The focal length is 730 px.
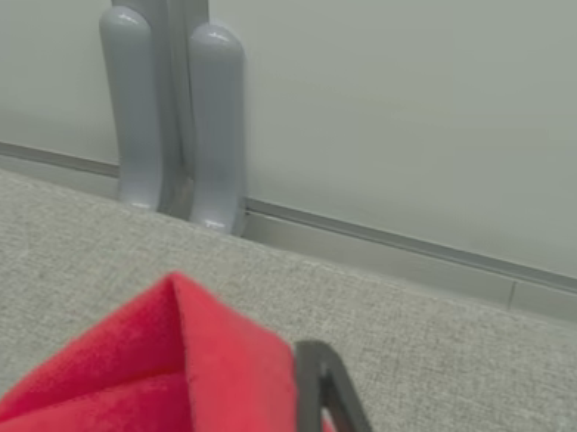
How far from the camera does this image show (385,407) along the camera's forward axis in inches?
8.19

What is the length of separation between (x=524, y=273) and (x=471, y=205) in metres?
0.085

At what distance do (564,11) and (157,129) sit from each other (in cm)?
30.3

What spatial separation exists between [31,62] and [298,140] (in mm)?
225

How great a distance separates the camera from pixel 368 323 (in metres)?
0.233

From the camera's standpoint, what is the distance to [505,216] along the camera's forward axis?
581mm

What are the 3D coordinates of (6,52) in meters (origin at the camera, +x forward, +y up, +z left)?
(0.595, 0.130, 0.227)

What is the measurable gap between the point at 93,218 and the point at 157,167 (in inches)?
13.81

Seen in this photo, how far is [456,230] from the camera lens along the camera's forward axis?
23.85 inches

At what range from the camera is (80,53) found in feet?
1.895

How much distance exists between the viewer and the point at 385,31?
0.499 m

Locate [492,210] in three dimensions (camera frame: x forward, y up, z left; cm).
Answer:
(58.0, 0.3, -15.8)

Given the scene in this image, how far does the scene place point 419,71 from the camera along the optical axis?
20.20 inches

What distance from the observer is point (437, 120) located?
0.536m

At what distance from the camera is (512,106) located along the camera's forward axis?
20.17 inches

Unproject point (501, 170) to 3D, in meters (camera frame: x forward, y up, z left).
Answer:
(0.552, 0.032, -0.156)
